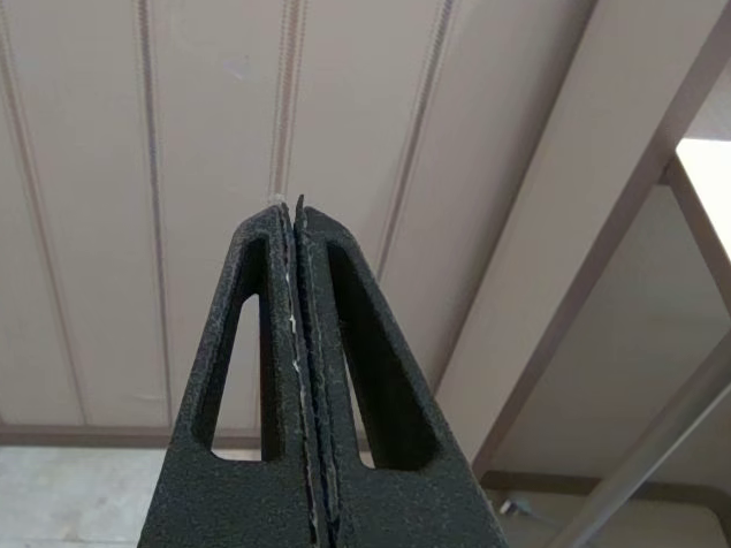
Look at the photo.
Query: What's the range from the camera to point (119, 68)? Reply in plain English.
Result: The image puts point (119, 68) at a depth of 65.9 centimetres.
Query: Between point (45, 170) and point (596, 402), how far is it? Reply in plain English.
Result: In the real scene, point (596, 402) and point (45, 170) are separated by 78.4 centimetres, point to point.
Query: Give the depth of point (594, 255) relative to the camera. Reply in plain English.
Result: From the look of it, point (594, 255) is 63.0 centimetres from the camera.
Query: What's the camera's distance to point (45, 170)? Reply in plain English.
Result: The depth of point (45, 170) is 73.4 centimetres.
